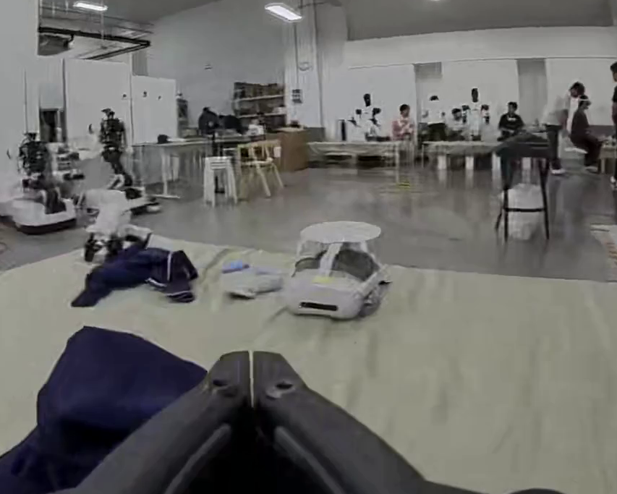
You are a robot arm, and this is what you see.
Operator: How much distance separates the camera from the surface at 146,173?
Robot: Estimated at 17.0 ft.
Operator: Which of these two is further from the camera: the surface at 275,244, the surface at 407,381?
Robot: My answer is the surface at 275,244.
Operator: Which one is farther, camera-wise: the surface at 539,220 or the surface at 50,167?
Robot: That's the surface at 50,167.
